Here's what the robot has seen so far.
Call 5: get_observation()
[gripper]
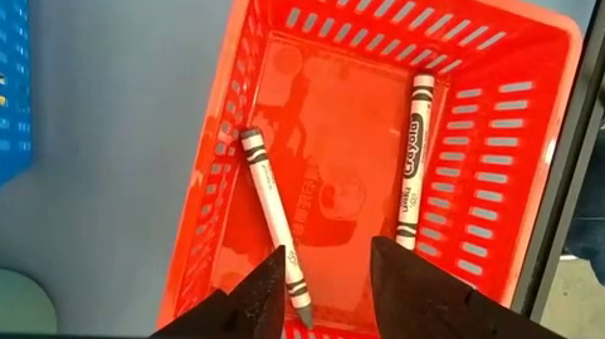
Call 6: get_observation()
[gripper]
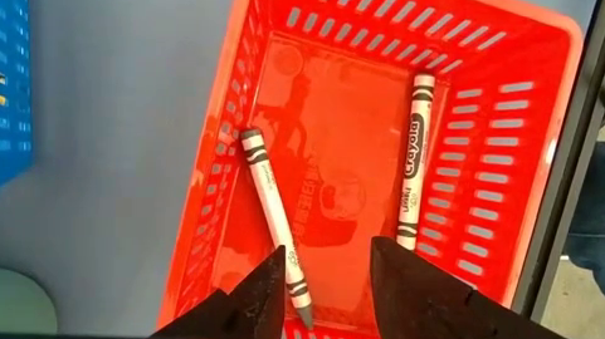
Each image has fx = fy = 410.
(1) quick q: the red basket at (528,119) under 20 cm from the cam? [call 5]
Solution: Yes
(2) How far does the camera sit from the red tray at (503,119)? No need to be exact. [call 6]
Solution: 16 cm
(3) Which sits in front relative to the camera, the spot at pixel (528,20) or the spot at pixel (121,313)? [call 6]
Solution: The spot at pixel (528,20)
